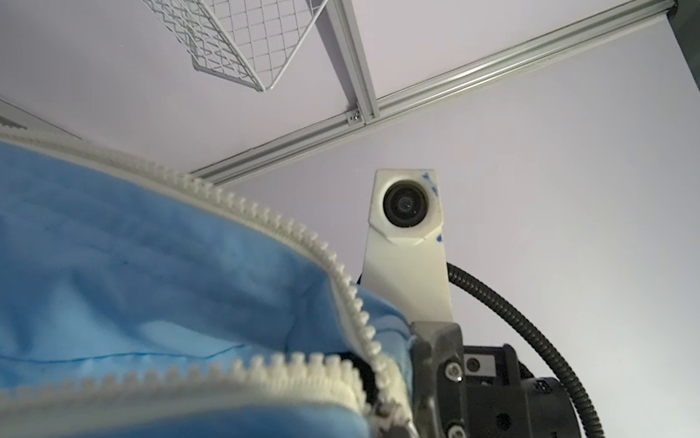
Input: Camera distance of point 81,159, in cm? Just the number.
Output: 10
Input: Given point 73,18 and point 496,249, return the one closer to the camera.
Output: point 73,18
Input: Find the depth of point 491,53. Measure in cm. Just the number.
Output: 73
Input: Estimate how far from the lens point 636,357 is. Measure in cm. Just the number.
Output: 67
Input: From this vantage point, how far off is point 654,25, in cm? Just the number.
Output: 73
